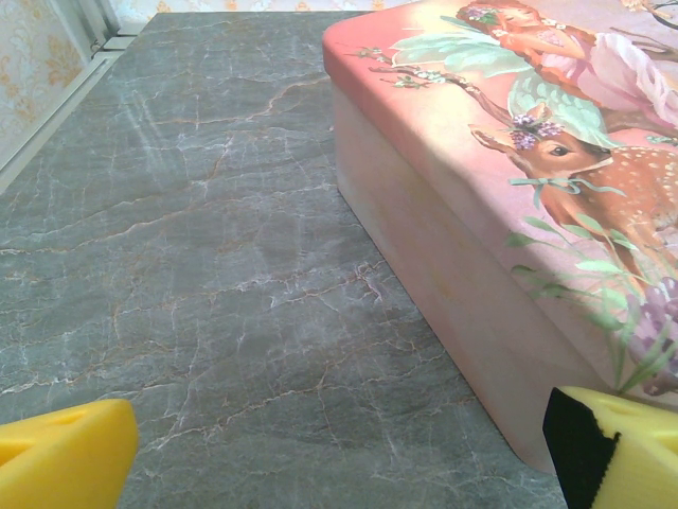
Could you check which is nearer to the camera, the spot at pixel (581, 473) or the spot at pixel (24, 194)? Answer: The spot at pixel (581, 473) is closer to the camera.
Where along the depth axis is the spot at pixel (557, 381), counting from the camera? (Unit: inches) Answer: Roughly 4.2 in from the viewpoint.
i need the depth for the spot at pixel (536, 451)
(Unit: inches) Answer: Somewhere near 5.3 in.
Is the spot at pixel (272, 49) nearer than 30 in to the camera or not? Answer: yes
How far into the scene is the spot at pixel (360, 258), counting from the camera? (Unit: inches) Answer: Around 8.1 in.
